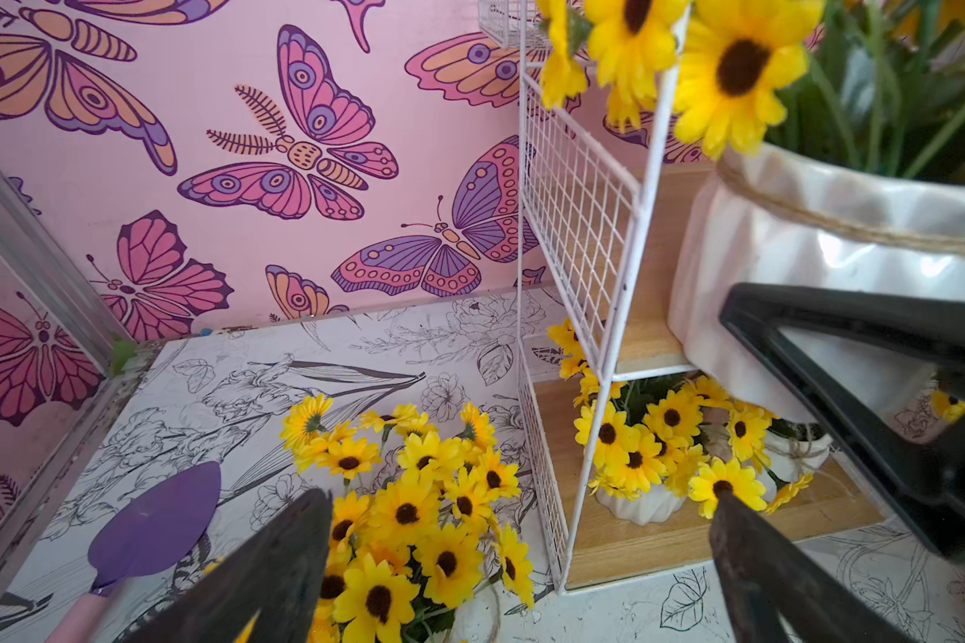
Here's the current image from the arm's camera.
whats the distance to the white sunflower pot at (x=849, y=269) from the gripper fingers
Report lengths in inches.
4.5 inches
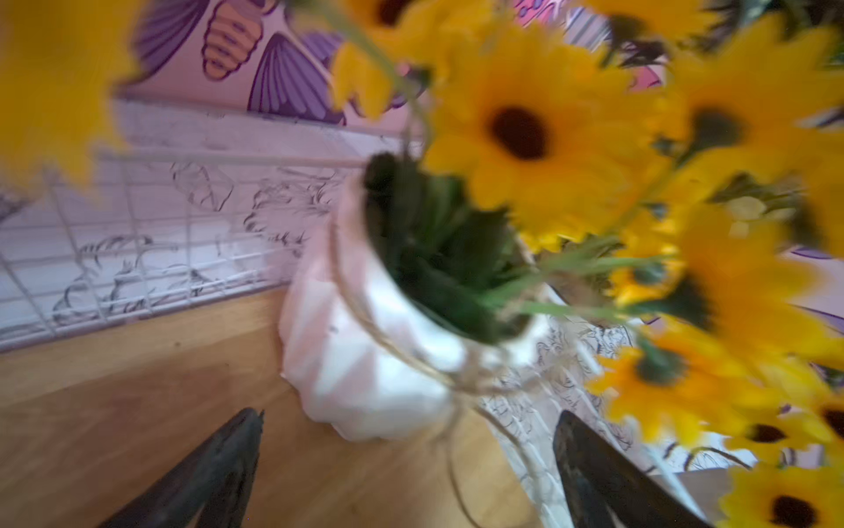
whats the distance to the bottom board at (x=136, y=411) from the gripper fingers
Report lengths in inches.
3.7 inches
